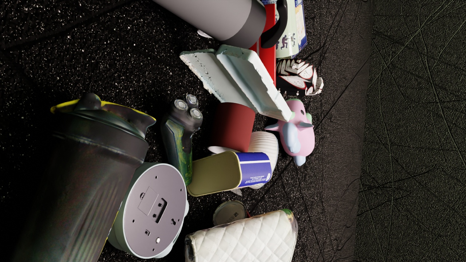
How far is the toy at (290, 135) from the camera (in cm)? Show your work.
Edges: (268, 125), (303, 164)
Physical size ≈ 13.9 cm
Apparent size = √((303 − 268)² + (164 − 125)²) = 52 px
Focal length ≈ 330 px
Depth = focal length × physical size ÷ apparent size = 330 × 13.9 ÷ 52 = 88.2 cm
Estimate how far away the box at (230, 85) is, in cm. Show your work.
Edges: (180, 53), (291, 118)
Physical size ≈ 21.6 cm
Apparent size = √((291 − 180)² + (118 − 53)²) = 129 px
Depth = focal length × physical size ÷ apparent size = 330 × 21.6 ÷ 129 = 55.3 cm
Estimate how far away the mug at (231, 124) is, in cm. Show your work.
Edges: (227, 102), (215, 152)
Physical size ≈ 9.6 cm
Apparent size = √((227 − 215)² + (152 − 102)²) = 51 px
Depth = focal length × physical size ÷ apparent size = 330 × 9.6 ÷ 51 = 62.1 cm
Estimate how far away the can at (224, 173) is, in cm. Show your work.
Edges: (187, 186), (271, 170)
Physical size ≈ 14.2 cm
Apparent size = √((271 − 187)² + (186 − 170)²) = 86 px
Depth = focal length × physical size ÷ apparent size = 330 × 14.2 ÷ 86 = 54.5 cm
